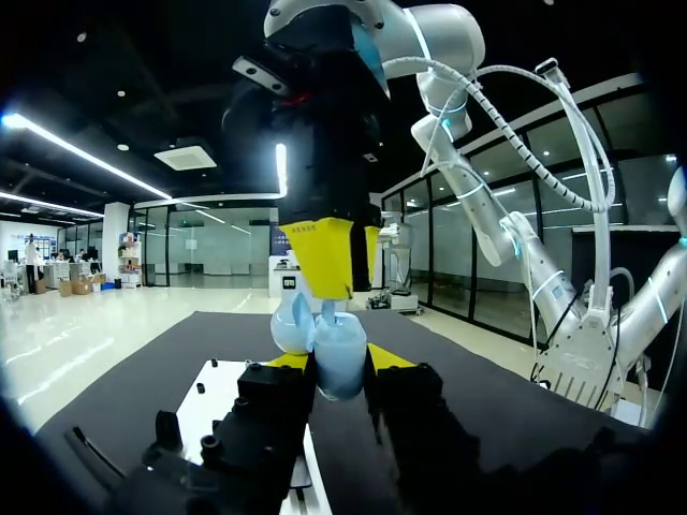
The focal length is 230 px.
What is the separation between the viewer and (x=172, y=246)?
14.424 ft

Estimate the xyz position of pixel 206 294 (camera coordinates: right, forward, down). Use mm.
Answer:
(-2808, 3876, 664)

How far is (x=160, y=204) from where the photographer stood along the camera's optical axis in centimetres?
433.8

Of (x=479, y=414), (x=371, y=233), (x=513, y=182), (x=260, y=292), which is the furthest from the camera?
(x=260, y=292)

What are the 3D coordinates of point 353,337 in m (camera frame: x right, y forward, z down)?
(0.003, 0.103, 0.036)

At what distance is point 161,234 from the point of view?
4344 millimetres

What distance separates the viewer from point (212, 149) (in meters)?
3.13

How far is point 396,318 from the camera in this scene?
660 millimetres

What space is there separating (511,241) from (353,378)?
64.0 cm

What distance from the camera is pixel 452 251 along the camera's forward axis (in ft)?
9.93

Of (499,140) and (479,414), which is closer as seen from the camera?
(479,414)

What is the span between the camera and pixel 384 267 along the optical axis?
4.28 metres

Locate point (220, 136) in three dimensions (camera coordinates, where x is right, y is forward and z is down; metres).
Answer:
(-2.072, 2.876, -2.048)

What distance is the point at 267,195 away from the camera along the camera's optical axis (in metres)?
5.15

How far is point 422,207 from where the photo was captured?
3.79 meters

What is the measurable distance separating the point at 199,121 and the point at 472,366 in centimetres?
391.0

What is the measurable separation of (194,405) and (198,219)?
5.79 m

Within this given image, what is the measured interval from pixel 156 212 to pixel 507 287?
7405mm

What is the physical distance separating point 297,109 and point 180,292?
524.0 cm

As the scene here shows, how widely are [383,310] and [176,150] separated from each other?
3908 mm

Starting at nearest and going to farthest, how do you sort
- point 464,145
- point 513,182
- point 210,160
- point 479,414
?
point 479,414 < point 513,182 < point 464,145 < point 210,160

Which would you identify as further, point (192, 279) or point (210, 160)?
point (192, 279)
